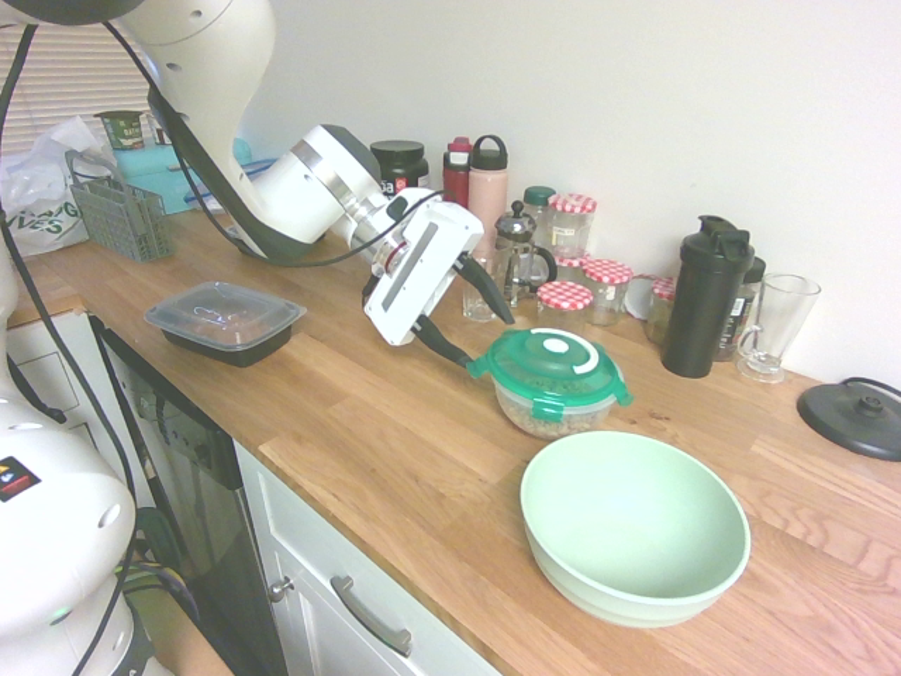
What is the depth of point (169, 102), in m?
0.457
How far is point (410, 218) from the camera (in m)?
0.661
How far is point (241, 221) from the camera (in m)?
0.584
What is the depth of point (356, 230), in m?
0.690
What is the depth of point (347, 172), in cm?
62.4
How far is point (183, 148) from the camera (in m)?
0.488
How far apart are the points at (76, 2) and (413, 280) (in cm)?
45.2
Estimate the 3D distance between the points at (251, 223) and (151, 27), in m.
0.220
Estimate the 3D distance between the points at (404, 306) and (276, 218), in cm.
18.7
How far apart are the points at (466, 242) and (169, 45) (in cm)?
35.0
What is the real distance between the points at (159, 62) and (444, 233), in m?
0.324
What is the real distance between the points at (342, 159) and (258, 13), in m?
0.199
